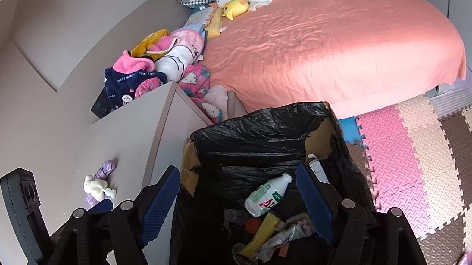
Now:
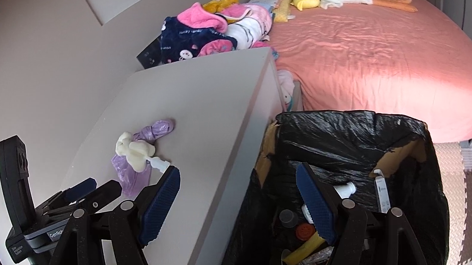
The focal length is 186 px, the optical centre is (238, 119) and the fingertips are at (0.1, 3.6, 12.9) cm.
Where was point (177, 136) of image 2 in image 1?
[118, 170]
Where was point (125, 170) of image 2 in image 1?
[93, 202]
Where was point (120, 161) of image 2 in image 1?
[90, 197]
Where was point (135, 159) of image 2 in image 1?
[96, 193]
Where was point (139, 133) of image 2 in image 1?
[96, 174]
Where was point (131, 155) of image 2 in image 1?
[93, 190]
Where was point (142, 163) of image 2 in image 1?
[101, 194]
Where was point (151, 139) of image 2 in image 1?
[104, 176]
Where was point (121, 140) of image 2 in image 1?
[86, 181]
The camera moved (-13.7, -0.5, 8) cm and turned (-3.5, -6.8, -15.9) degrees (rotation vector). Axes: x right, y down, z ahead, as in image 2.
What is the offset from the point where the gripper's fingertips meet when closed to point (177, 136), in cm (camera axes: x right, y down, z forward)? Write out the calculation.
In image 1: (118, 170)
Lens distortion: too large to triangulate
Depth ~ 27.7 cm
Right of the camera ~ -9.5 cm
Down from the camera ~ 2.6 cm
From the fingertips = (right, down, depth) - fingertips = (-9.5, 2.6, 27.7) - (0.1, 3.6, 12.9) = (-9.6, -1.0, 14.8) cm
Between the fingers? no
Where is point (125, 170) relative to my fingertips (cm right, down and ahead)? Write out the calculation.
In image 1: (93, 202)
Lens distortion: too large to triangulate
Depth ~ 24.8 cm
Right of the camera ~ -17.9 cm
Down from the camera ~ 8.1 cm
From the fingertips = (right, down, depth) - fingertips = (-17.9, 8.1, 24.8) - (0.1, 3.6, 12.9) = (-18.0, 4.5, 11.9) cm
Between the fingers? no
